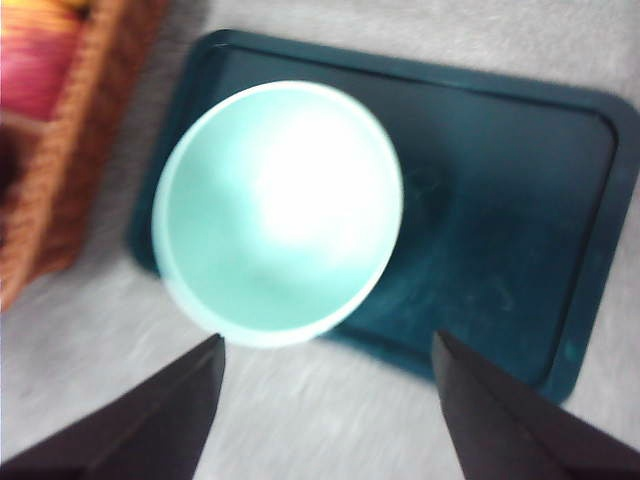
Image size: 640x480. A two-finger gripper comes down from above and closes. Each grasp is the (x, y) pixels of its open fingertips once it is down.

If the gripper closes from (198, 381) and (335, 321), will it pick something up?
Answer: No

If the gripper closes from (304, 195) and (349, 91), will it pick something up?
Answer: Yes

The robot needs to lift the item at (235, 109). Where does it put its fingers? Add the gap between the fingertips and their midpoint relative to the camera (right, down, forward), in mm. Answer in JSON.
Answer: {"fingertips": [[302, 214], [453, 207]], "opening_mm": 77, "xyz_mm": [23, -14, 226]}

